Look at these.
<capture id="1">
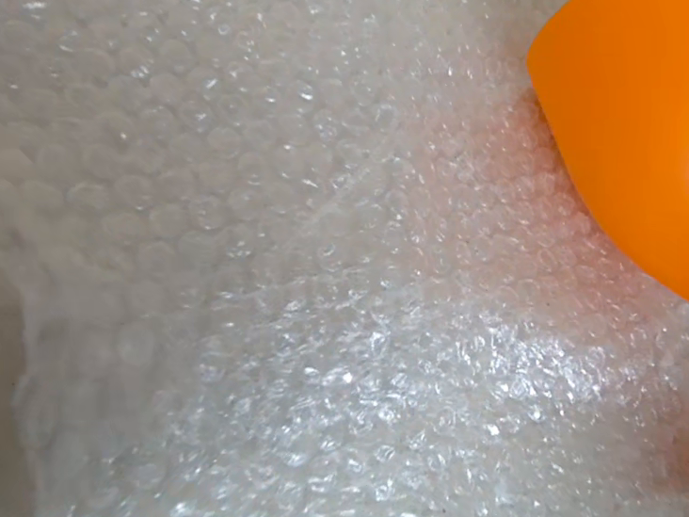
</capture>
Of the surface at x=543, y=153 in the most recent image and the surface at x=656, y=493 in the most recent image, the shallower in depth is the surface at x=656, y=493 in the most recent image.
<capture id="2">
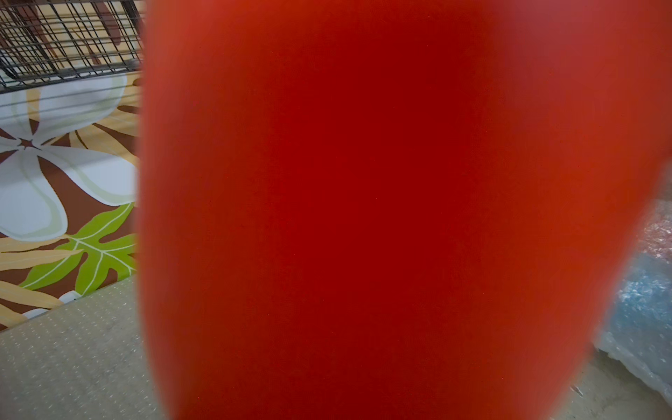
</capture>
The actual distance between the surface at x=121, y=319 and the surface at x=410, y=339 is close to 41.6 cm.
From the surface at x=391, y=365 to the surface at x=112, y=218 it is 49.8 cm.
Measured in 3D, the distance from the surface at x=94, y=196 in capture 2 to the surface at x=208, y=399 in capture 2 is 37.4 cm.
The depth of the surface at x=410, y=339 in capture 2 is 9.0 cm.
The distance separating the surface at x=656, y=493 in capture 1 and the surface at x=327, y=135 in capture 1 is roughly 17.0 cm.
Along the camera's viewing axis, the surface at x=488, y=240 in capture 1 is 22.7 cm out.
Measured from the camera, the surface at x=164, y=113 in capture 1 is 20.4 cm away.
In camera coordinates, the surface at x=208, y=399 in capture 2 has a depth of 17.7 cm.
